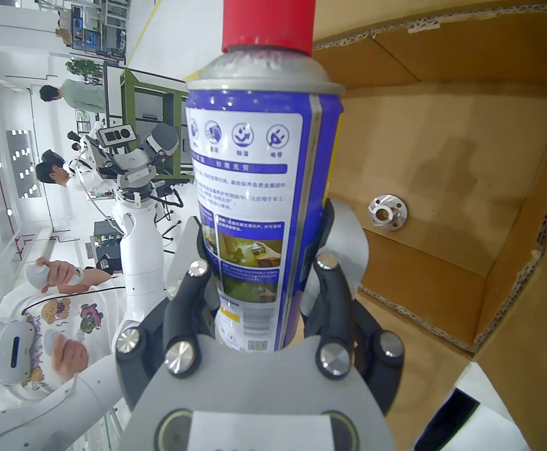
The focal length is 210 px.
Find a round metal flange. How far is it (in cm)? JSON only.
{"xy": [388, 212], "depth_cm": 31.0}
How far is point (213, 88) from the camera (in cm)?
6.3
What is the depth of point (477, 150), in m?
0.216
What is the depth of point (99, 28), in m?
3.939
